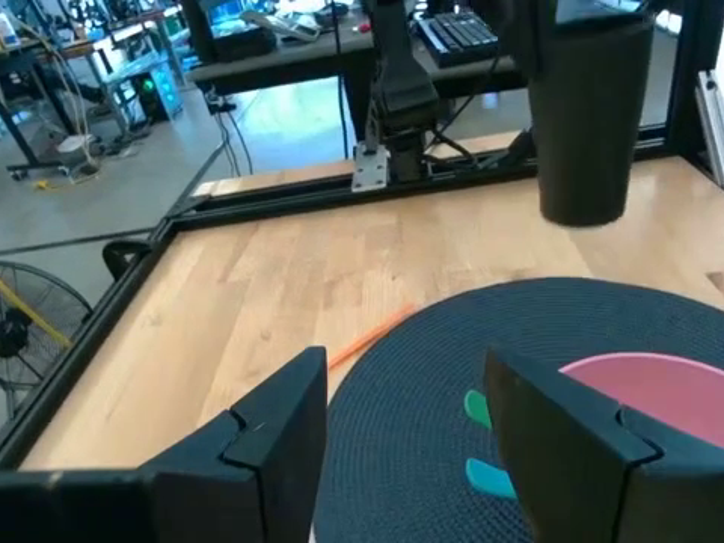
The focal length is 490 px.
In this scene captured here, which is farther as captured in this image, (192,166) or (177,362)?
(192,166)

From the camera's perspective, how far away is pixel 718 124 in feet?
1.91

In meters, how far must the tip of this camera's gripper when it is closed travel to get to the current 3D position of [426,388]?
0.31

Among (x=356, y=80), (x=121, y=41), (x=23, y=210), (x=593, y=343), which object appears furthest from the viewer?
(x=121, y=41)

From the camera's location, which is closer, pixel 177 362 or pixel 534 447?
pixel 534 447

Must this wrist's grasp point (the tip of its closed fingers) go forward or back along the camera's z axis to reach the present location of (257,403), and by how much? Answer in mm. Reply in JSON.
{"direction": "back", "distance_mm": 33}

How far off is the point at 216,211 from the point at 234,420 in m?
0.71

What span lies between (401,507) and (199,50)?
3.429 ft

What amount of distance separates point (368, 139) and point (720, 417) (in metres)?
0.62

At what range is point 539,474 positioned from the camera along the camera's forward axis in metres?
0.08

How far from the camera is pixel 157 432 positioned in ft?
1.40

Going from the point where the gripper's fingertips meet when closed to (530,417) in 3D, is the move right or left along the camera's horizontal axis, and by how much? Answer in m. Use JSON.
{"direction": "right", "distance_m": 0.020}

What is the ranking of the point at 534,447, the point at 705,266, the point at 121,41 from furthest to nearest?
the point at 121,41, the point at 705,266, the point at 534,447

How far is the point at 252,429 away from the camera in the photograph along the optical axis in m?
0.07

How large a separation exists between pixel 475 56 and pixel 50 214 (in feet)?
11.22

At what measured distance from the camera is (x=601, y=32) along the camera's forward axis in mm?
292

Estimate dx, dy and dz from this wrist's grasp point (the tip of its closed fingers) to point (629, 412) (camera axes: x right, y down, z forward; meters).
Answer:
(0.031, 0.001, -0.037)

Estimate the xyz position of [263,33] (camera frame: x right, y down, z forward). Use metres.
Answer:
(-0.215, -0.515, 1.058)

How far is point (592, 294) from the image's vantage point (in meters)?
0.46

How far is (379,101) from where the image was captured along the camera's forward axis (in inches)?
25.25

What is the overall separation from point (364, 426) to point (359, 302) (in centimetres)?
16.5

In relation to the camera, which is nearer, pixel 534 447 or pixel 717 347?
pixel 534 447

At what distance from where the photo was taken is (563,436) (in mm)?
73

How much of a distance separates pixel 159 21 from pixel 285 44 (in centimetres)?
466.7

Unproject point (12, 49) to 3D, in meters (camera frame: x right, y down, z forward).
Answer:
(-2.612, -1.663, 3.601)

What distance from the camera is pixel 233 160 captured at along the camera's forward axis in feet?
10.92

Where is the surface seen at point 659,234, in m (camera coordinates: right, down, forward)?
(0.319, -0.039, 0.523)
